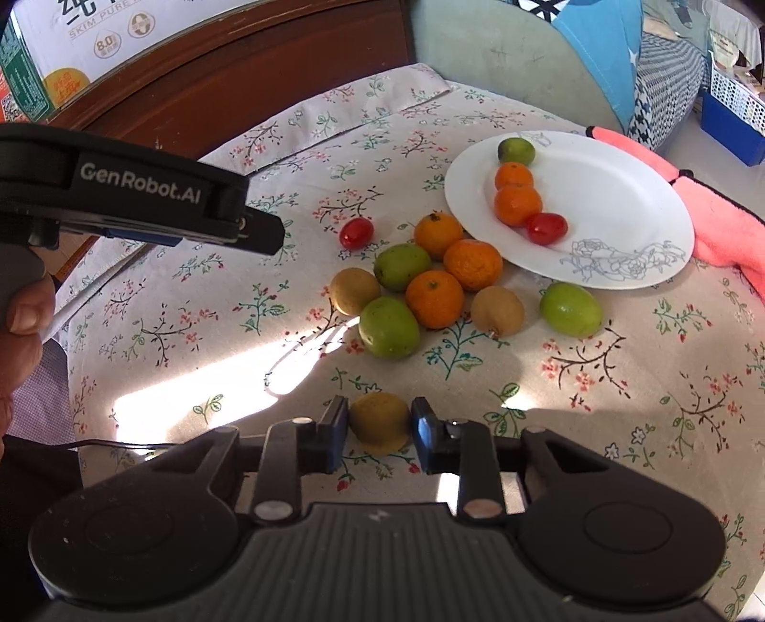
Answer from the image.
If the loose tomato at 355,233 is your reference, is the yellowish-brown kiwi at 379,422 up or down in this image?

down

Across the image, toward the red tomato at 546,228, which way does the yellowish-brown kiwi at 379,422 need to go? Left or right?

right

If the yellowish-brown kiwi at 379,422 were slid to the white plate at 622,201, which way would it move in the image, down or up?

up

To get to the red tomato at 546,228 in this view, which way must the loose tomato at 355,233 slide, left or right?

right

Ignoring left and right, is the yellowish-brown kiwi at 379,422 up or down from the red tomato at 546,228 in the picture?

down

